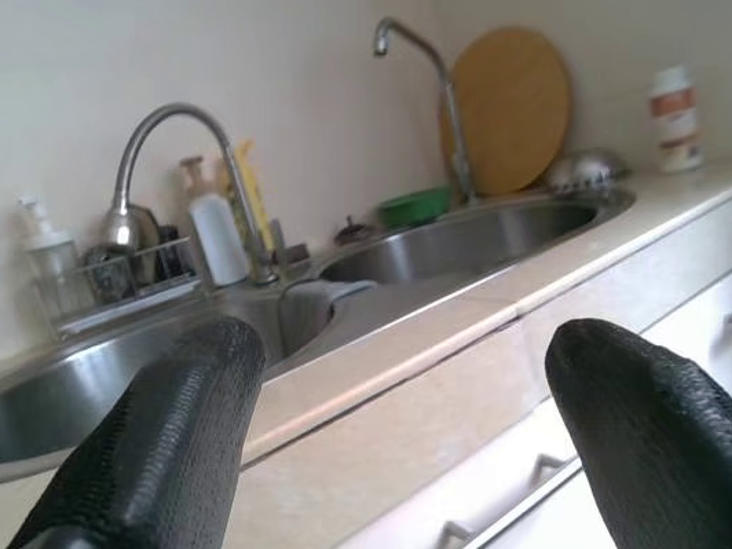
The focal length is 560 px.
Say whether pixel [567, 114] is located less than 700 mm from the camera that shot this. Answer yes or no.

No.

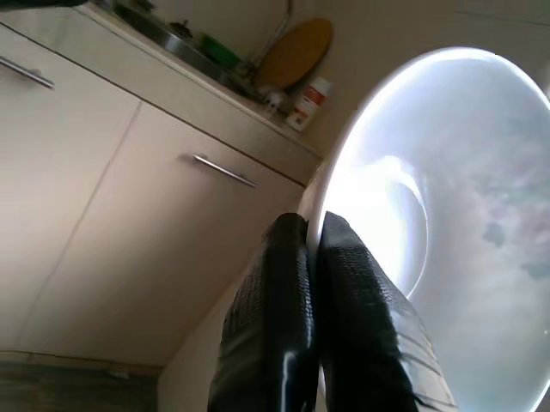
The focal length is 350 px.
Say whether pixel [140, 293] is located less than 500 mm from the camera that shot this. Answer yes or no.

No.

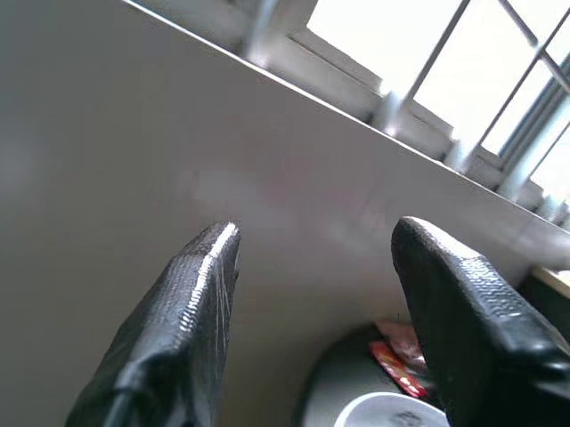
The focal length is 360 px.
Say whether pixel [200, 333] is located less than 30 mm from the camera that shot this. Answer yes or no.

No.

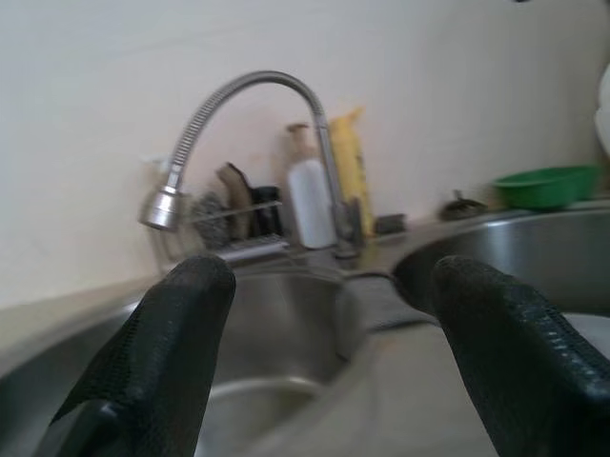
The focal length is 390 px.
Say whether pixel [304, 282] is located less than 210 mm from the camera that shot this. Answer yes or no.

No.

